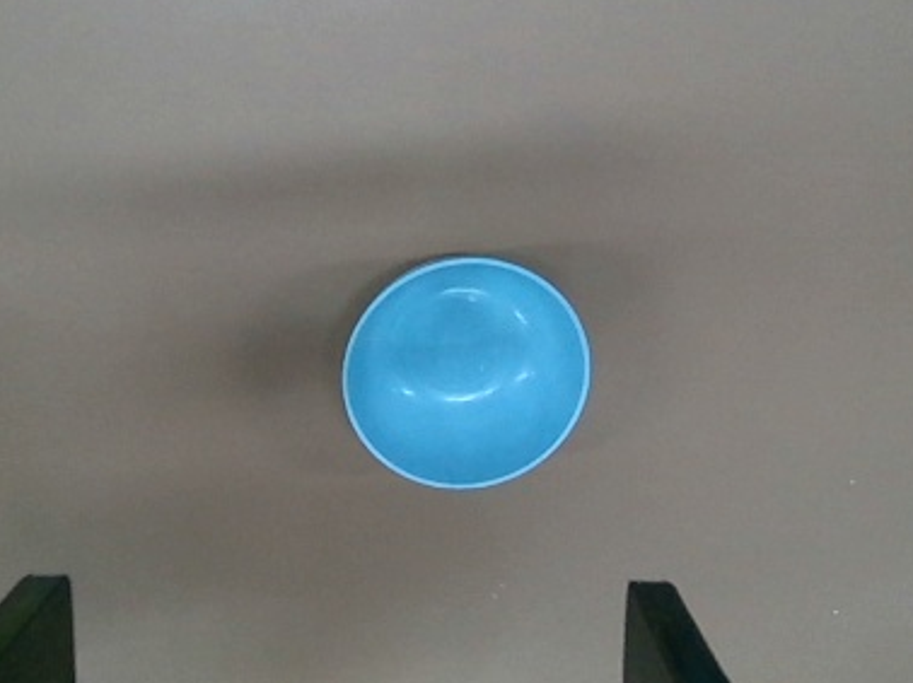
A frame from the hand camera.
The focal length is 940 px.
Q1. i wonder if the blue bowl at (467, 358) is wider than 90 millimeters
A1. Yes.

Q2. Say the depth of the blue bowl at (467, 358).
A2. 553 millimeters.

